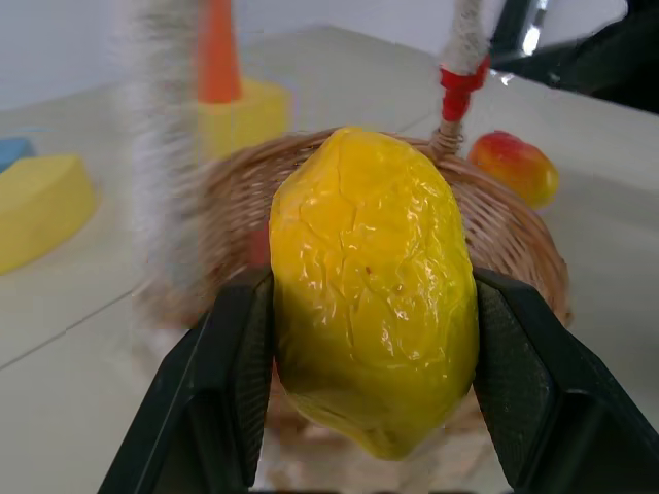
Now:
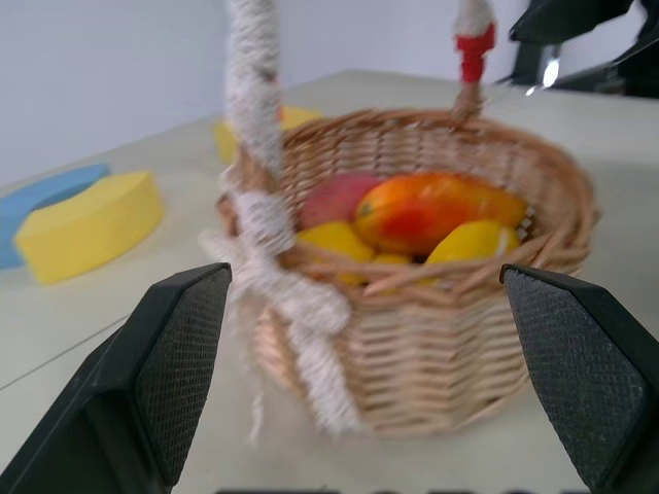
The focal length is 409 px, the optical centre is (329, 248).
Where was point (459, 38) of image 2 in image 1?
[445, 72]
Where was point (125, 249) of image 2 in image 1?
[49, 248]
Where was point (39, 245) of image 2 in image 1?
out of view
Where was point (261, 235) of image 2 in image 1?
hidden
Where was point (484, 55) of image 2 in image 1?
[470, 92]
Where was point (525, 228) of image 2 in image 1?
hidden
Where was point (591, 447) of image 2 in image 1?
on the gripper
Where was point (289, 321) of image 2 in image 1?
hidden
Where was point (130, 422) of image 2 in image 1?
on the gripper
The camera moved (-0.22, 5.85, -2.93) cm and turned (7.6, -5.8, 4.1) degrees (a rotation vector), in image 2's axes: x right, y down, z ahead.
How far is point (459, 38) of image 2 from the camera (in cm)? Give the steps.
Match in image 1: (445, 72)
Lens distortion: small
Without the rotation = (445, 72) rotated by (-7.6, 5.8, -4.1) degrees = (473, 120)
Disparity in y = 120 - 38 = 82 px
Pixels from centre = 120 - 248 = -128 px
Depth = (focal length * move down - pixels from centre * move ahead) / disparity = (409 * 5.85 - (-128) * (-2.93)) / 82 = (2392.65 - 375.04) / 82 = 2017.61 / 82 = 24.6 cm
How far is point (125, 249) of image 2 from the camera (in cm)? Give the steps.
Match in image 1: (49, 248)
Lens distortion: small
Without the rotation = (49, 248) rotated by (-7.6, 5.8, -4.1) degrees = (106, 319)
Disparity in y = 319 - 249 = 70 px
Pixels from centre = 319 - 248 = 71 px
Depth = (focal length * move down - pixels from centre * move ahead) / disparity = (409 * 5.85 - 71 * (-2.93)) / 70 = (2392.65 - (-208.03)) / 70 = 2600.68 / 70 = 37.2 cm
